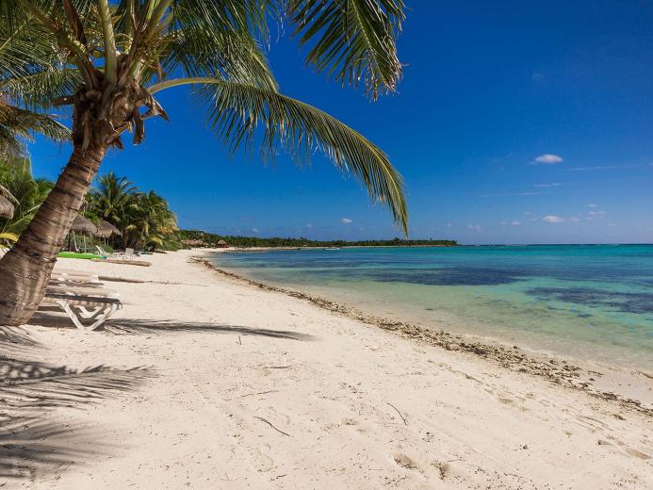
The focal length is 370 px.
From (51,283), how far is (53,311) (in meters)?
0.76

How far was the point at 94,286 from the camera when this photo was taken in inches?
226

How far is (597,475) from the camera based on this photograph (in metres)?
2.03

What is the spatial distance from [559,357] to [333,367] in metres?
3.84

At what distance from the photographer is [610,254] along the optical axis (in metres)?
59.3

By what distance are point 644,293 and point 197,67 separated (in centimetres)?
1601

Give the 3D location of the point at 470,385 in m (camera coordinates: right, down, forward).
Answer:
(1.36, 1.33, 3.43)

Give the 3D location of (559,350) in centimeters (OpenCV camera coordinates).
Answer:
(375, 169, 582)

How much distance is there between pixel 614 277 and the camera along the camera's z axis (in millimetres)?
19544

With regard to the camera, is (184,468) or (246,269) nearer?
(184,468)

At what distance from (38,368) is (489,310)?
9.23 meters

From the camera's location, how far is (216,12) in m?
4.38

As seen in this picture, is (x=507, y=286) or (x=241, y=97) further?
(x=507, y=286)

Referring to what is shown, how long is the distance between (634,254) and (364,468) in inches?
3002

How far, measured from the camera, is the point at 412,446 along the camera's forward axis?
2.18 m

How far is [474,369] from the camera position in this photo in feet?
14.0

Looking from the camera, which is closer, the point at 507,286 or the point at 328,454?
the point at 328,454

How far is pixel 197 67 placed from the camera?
541 centimetres

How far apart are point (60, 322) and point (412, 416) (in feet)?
13.5

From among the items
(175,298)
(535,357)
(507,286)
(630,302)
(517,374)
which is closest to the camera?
(517,374)

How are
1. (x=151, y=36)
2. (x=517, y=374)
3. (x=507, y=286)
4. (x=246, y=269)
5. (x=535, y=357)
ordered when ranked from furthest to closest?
1. (x=246, y=269)
2. (x=507, y=286)
3. (x=535, y=357)
4. (x=517, y=374)
5. (x=151, y=36)

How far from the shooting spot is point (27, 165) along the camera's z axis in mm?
17680

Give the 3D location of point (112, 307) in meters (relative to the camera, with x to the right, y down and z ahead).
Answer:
(-2.56, 0.76, 4.54)
